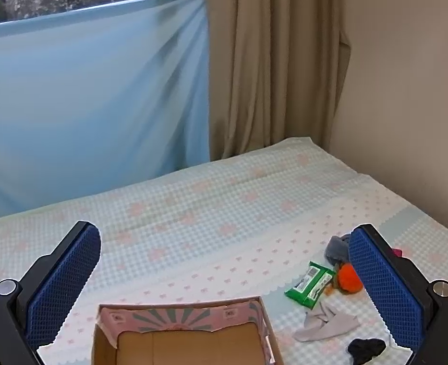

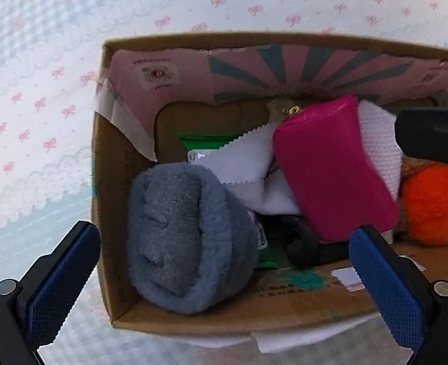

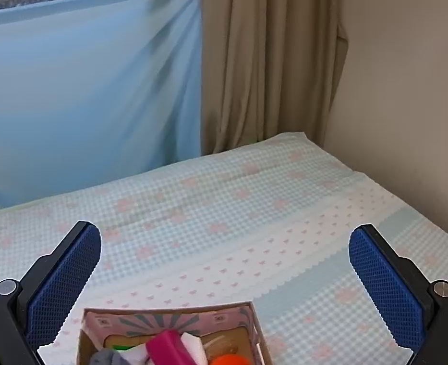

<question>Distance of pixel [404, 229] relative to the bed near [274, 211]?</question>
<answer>16.8 inches</answer>
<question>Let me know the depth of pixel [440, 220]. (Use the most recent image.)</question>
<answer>32.9 inches</answer>
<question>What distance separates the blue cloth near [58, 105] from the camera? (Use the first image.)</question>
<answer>35.7 inches</answer>
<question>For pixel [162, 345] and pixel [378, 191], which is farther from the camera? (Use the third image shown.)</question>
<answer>Pixel [378, 191]</answer>
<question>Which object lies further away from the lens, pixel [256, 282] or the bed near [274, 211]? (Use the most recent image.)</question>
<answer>The bed near [274, 211]</answer>
